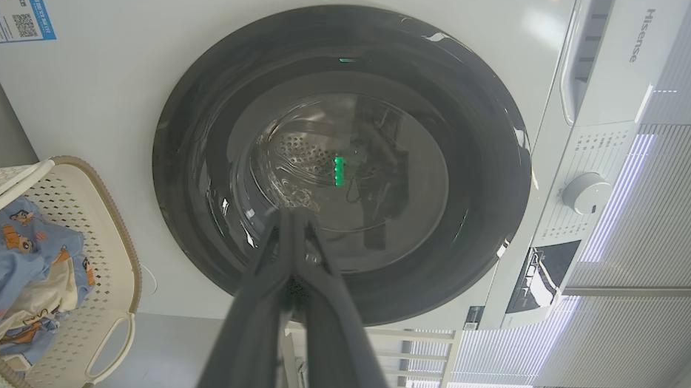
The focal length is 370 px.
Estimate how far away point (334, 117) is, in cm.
44.5
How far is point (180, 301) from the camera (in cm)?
63.3
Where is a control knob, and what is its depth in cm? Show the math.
Position in the image: (586, 193)
Opposite edges: (574, 211), (601, 175)
Size in the image = sqrt((601 - 574)^2 + (211 - 175)^2) = 45 px
Real size ≈ 5.3 cm
Distance = focal length * real size / size in the image = 370 * 5.3 / 45 = 43.6 cm
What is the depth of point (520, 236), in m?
0.481
